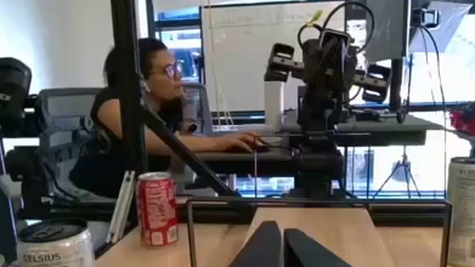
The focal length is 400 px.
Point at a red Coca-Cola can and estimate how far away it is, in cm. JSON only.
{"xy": [157, 215], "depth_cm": 66.0}
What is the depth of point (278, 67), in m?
0.60
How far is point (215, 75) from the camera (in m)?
2.75
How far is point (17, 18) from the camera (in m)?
2.24
